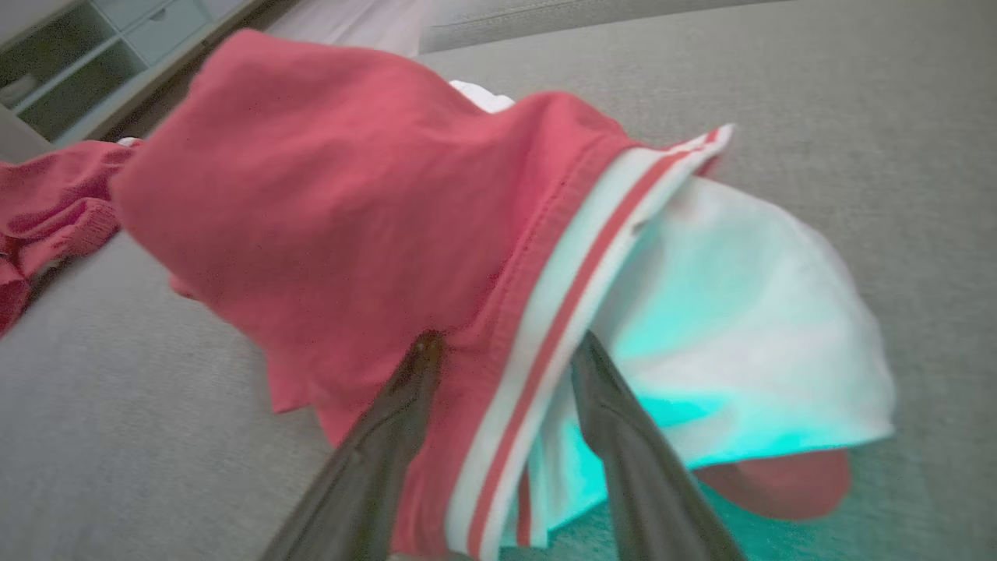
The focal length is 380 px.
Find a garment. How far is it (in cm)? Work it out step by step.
Location: (364, 213)
Opposite edges: (151, 138), (576, 345)
Apparent span = sqrt((576 - 151)^2 + (345 - 138)^2) = 473 px
Physical span ≈ 11.1 cm
Depth = focal length * physical span / apparent span = 380 * 11.1 / 473 = 8.9 cm
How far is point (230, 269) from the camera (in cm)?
9.4
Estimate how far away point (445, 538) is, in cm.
9.7
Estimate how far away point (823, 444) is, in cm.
7.8
